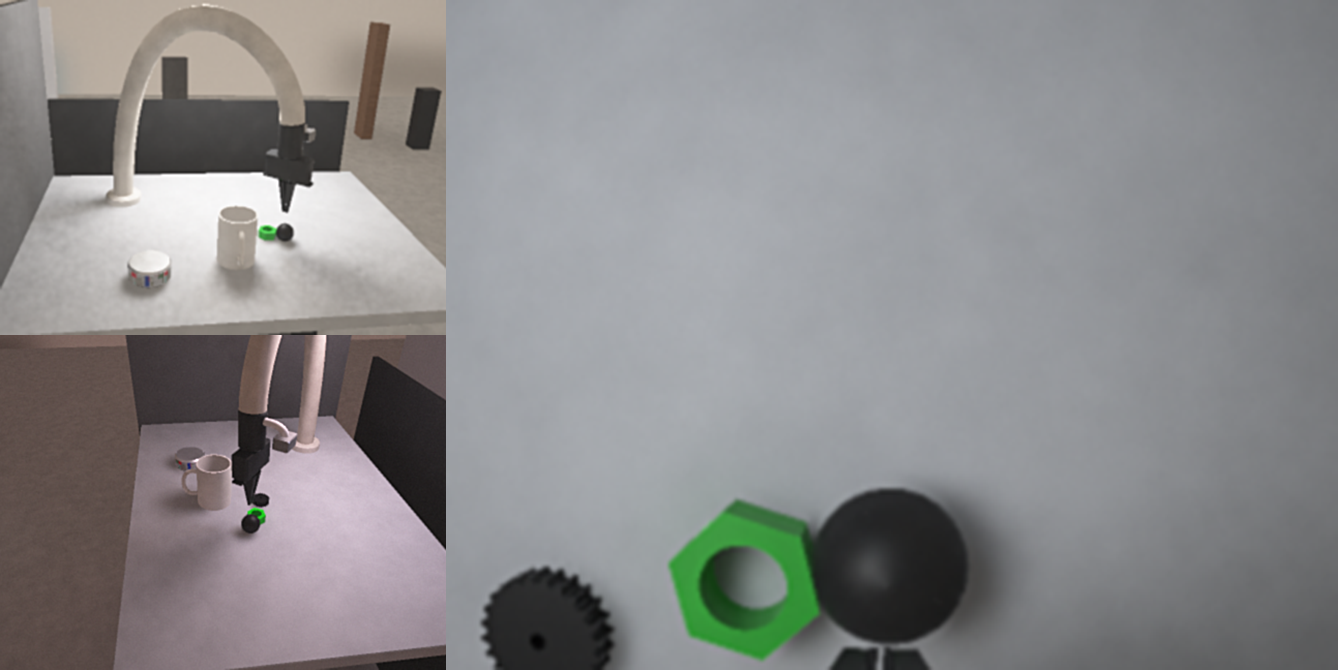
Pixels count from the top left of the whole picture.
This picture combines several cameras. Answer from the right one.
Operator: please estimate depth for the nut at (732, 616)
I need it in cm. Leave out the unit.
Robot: 21.1
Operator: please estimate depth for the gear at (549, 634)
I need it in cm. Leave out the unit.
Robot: 20.8
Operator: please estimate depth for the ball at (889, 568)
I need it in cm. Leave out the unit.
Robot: 18.2
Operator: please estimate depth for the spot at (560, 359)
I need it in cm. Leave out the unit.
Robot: 22.4
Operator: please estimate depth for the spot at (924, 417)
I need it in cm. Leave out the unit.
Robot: 22.5
